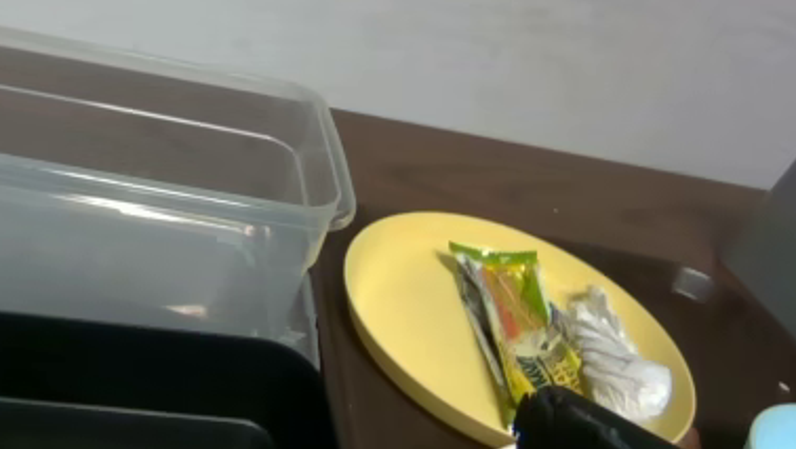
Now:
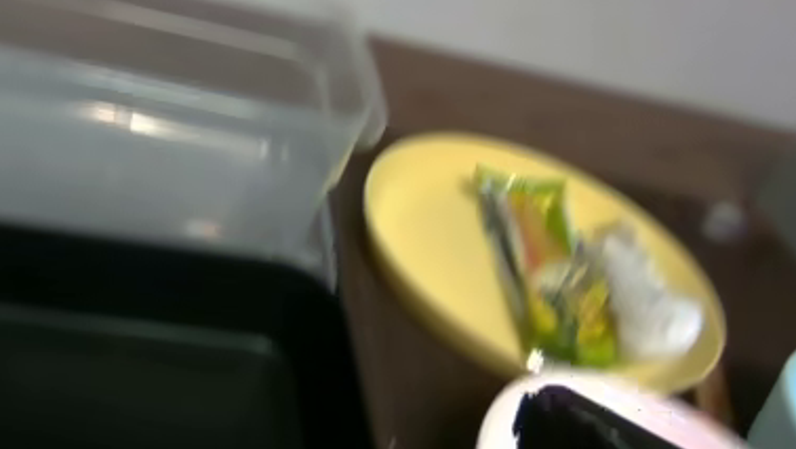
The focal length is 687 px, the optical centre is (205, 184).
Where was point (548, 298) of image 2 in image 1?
[525, 366]
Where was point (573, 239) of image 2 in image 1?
[547, 308]
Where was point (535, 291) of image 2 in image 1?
[512, 360]
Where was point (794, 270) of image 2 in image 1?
[764, 329]
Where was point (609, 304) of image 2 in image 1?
[583, 371]
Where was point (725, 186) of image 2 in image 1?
[694, 249]
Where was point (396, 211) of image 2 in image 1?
[376, 286]
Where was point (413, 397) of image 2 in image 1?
out of view
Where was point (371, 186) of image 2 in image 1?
[351, 262]
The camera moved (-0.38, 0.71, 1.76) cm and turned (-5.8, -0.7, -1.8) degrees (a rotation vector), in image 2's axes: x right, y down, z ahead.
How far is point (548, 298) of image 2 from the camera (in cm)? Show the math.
In image 1: (525, 366)
Lens distortion: small
Corrected for the turn = (525, 366) rotated by (5.8, 0.7, 1.8) degrees = (523, 304)
Parallax in x = 523 - 548 = -25 px
Pixels from centre = 523 - 205 = 318 px
Depth = (focal length * move right - pixels from centre * move ahead) / parallax = (687 * (-0.38) - 318 * 1.76) / (-25) = (-261.06 - 559.68) / (-25) = -820.74 / (-25) = 32.8 cm
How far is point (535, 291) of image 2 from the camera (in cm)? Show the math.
In image 1: (512, 360)
Lens distortion: small
Corrected for the turn = (512, 360) rotated by (5.8, 0.7, 1.8) degrees = (511, 298)
Parallax in x = 511 - 535 = -24 px
Pixels from centre = 511 - 205 = 306 px
Depth = (focal length * move right - pixels from centre * move ahead) / parallax = (687 * (-0.38) - 306 * 1.76) / (-24) = (-261.06 - 538.56) / (-24) = -799.62 / (-24) = 33.3 cm
